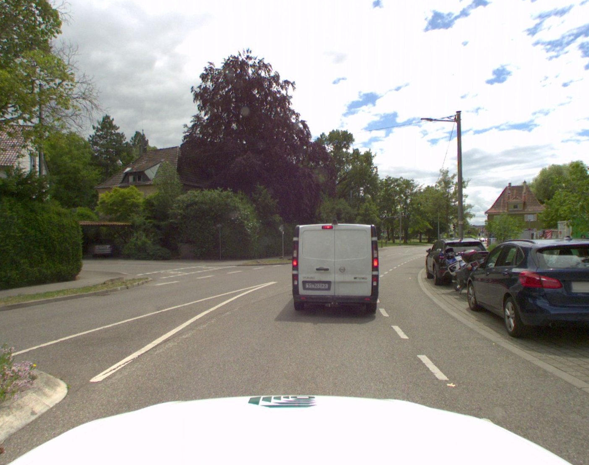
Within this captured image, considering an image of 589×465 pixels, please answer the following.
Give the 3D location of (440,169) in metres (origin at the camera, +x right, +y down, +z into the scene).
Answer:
(9.13, -3.92, 26.36)

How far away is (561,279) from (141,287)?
12858 mm

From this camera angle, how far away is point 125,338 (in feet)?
20.5

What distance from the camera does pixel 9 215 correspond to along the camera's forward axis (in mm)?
14084

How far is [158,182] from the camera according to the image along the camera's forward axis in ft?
115

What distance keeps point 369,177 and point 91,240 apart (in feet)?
146

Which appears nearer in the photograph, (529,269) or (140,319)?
(529,269)

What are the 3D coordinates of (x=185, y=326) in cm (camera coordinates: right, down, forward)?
(-200, 168, 725)

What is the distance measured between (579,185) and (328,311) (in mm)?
8984

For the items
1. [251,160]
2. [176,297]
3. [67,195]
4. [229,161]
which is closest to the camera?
[176,297]

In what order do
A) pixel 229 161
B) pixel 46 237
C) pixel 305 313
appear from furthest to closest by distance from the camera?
1. pixel 229 161
2. pixel 46 237
3. pixel 305 313

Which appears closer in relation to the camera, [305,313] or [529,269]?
[529,269]

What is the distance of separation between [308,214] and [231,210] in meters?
10.4

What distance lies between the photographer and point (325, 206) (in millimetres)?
52695

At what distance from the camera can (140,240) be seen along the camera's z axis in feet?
101

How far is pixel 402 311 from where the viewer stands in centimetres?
907

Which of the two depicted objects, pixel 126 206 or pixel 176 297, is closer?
pixel 176 297

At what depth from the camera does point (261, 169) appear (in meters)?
40.2

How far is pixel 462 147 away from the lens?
23.8 metres

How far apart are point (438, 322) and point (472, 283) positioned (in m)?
2.05

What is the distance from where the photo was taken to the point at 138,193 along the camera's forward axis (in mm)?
34284

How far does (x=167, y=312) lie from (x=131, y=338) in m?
2.37

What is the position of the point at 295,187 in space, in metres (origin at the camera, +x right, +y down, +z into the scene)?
(-0.06, -4.36, 40.66)
